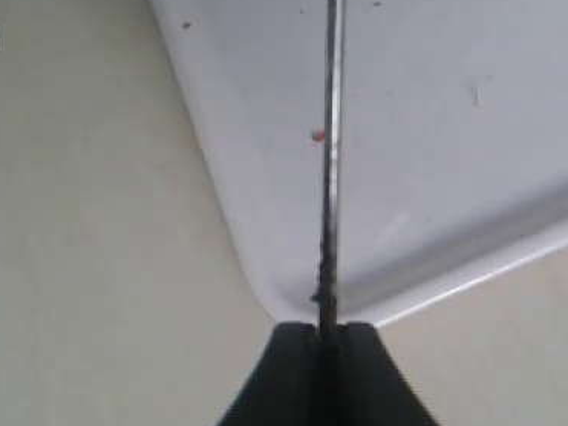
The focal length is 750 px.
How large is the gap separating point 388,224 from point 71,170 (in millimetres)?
126

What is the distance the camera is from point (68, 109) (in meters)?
0.30

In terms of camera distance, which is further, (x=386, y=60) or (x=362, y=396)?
(x=386, y=60)

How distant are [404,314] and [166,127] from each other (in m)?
0.12

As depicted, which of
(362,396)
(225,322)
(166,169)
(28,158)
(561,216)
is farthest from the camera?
(28,158)

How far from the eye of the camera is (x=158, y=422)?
0.25 meters

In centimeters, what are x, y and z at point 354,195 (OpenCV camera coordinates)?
(2.4, -0.6, 25.3)

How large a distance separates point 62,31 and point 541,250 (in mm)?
216

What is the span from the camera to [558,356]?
21.7cm

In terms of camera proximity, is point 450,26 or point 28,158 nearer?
point 450,26

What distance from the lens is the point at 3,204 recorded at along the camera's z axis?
0.30 m

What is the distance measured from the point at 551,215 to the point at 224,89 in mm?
127

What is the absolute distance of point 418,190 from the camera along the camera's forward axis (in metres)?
0.25

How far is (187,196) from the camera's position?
0.27 meters

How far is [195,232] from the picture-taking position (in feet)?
0.88

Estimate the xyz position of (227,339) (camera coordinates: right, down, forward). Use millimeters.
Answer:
(-18, 41, 250)

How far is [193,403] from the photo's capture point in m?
0.25

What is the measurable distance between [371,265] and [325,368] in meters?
0.14

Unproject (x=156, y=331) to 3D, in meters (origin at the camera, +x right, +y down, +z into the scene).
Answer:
(-0.042, 0.039, 0.258)

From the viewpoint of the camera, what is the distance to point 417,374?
8.95 inches

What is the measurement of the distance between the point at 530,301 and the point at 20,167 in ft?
0.65

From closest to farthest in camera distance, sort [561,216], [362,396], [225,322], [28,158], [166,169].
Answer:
[362,396], [561,216], [225,322], [166,169], [28,158]
